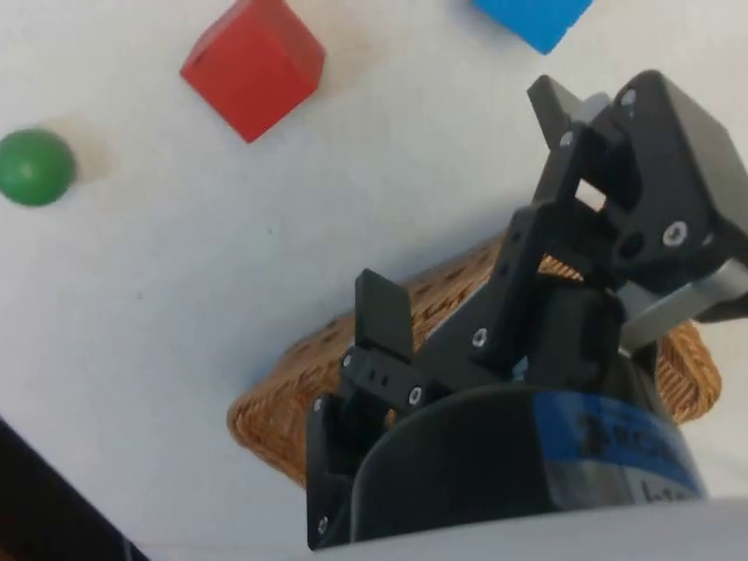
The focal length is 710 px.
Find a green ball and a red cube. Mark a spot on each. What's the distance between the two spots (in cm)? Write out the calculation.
Green ball: at (35, 167), depth ≈ 40.1 cm
Red cube: at (254, 64), depth ≈ 34.5 cm
Difference in the image plane ≈ 13.7 cm
Depth difference = 40.1 - 34.5 = 5.6 cm
Distance = √(difference in the image plane² + depth difference²) = √(13.7² + 5.6²) = 14.8 cm
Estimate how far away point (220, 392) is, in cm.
56.8
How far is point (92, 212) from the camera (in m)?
0.462
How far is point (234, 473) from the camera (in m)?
0.636
